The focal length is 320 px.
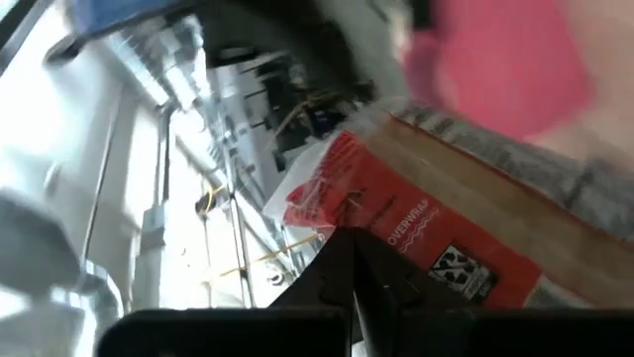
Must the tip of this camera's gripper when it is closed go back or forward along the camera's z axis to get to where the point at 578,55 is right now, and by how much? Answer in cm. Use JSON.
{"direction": "forward", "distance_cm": 17.1}

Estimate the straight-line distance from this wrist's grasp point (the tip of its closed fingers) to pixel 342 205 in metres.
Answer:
0.01

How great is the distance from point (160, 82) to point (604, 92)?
4.79 m

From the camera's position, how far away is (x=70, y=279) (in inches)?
76.02

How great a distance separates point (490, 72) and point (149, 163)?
414.8 cm

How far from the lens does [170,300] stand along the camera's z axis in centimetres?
306.1

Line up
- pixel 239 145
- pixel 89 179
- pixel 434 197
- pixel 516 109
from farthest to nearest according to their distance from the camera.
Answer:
pixel 239 145, pixel 89 179, pixel 516 109, pixel 434 197

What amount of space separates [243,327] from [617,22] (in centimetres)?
34.1

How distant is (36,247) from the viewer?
173.4 centimetres

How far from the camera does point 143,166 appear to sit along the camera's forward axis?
371.8 centimetres

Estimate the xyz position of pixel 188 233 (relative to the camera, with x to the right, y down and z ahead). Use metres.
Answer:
(-1.534, 0.607, 3.749)

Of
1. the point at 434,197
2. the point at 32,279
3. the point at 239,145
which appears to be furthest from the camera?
the point at 239,145

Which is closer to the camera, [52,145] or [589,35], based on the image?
[589,35]

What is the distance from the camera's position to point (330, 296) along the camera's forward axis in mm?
61

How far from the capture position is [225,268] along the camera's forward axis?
4.12 m

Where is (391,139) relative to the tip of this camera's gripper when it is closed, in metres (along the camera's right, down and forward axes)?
(0.018, -0.035, 0.014)

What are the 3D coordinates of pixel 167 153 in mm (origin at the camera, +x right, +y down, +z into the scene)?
(-1906, -358, 4016)

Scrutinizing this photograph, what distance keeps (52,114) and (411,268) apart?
144.57 inches

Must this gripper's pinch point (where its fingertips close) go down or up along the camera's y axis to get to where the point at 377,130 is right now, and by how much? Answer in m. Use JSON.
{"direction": "up", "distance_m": 0.039}

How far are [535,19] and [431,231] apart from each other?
300mm

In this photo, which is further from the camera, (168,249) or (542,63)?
(168,249)

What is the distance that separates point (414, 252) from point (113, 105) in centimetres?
435.4

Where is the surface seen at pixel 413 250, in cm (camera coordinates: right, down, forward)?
(3.1, 2.2, 10.5)

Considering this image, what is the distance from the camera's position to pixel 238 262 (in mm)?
4304

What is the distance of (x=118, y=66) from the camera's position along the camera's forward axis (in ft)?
12.62

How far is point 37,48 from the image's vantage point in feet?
9.49

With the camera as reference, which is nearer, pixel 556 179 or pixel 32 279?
pixel 556 179
